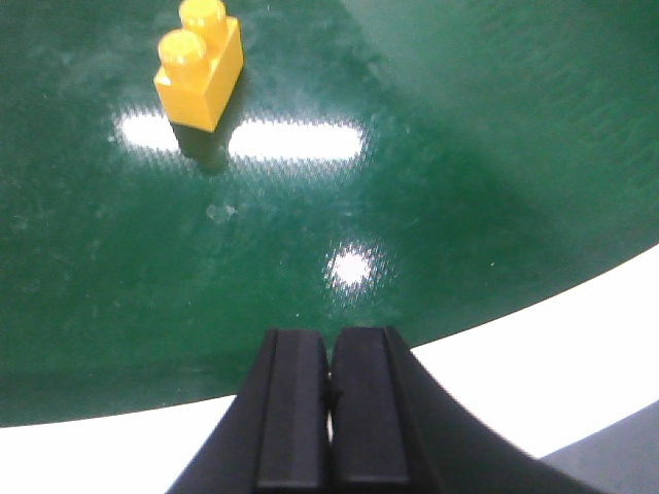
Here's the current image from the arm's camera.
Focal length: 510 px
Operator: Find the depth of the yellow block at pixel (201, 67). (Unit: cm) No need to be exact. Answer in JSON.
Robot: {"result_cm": 29}
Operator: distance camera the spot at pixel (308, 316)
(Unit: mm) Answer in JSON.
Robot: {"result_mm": 281}
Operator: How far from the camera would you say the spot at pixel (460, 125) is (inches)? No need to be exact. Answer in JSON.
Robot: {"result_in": 14}
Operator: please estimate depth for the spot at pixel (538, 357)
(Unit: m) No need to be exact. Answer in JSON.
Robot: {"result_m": 0.26}
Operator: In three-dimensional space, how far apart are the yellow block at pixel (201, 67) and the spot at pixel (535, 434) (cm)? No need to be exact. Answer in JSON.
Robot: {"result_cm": 26}
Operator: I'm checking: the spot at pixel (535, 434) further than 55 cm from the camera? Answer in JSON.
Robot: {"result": false}
